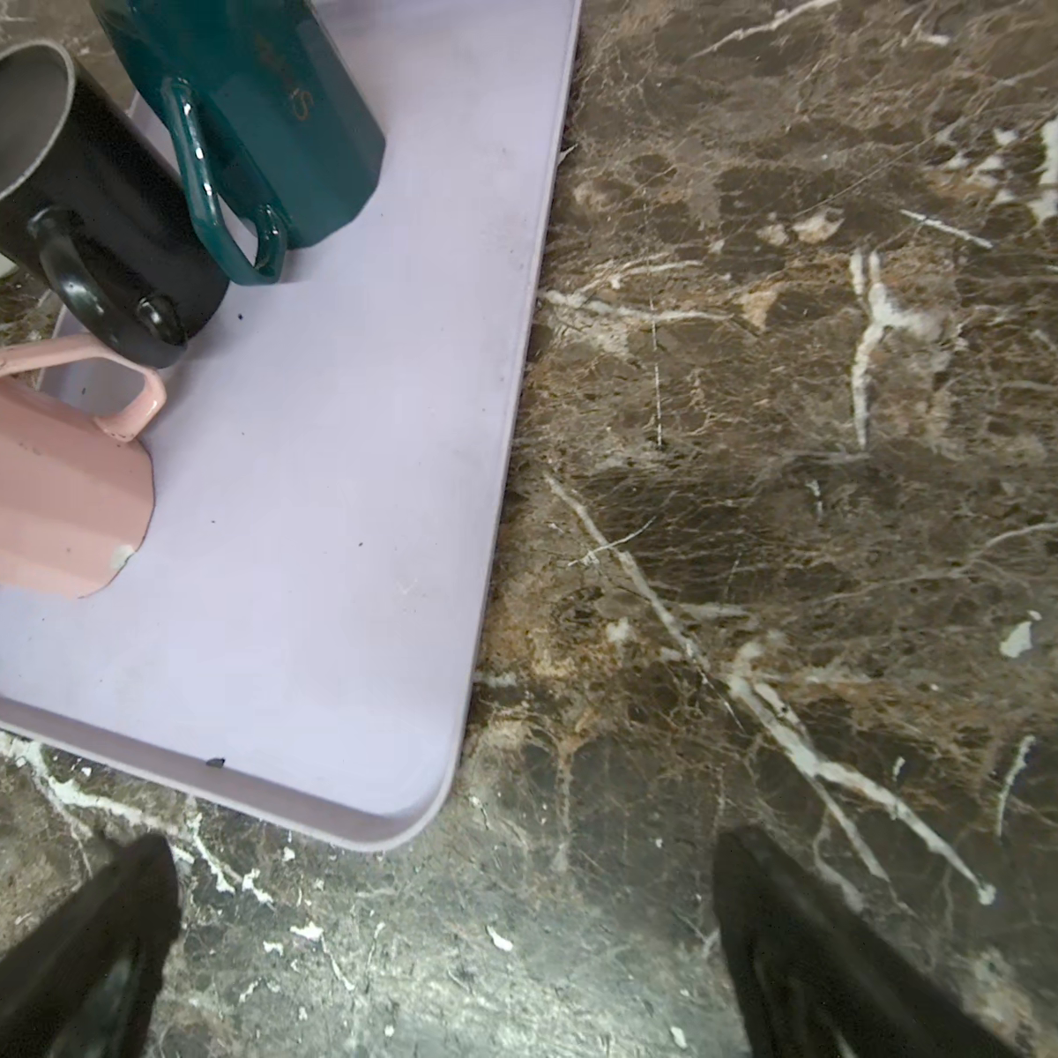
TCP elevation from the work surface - 12.0 cm
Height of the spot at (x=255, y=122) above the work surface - 6.6 cm
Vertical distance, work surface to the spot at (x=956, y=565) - 0.0 cm
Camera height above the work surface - 21.9 cm
